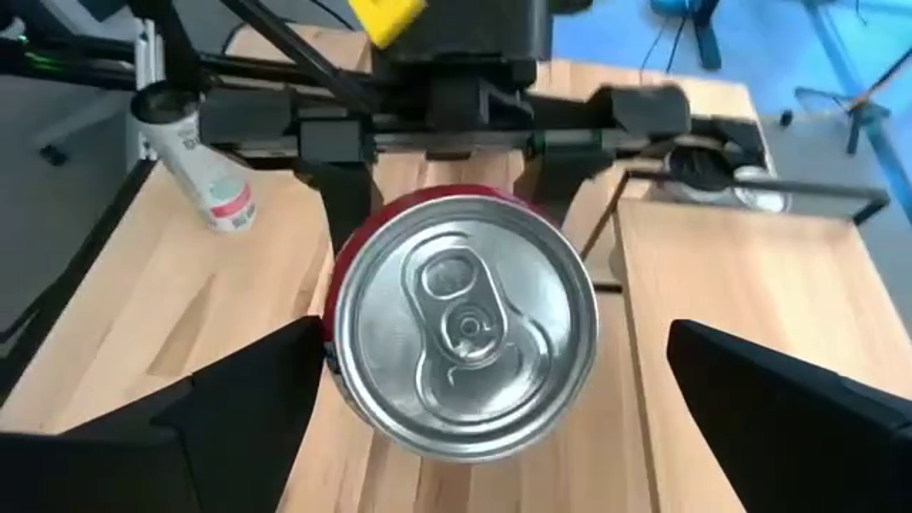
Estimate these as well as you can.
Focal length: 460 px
- For the fingers to point straight at the can at (x=460, y=315), how much horizontal and vertical travel is needed? Answer in mm.
- Slide 11 millimetres left and 10 millimetres up.
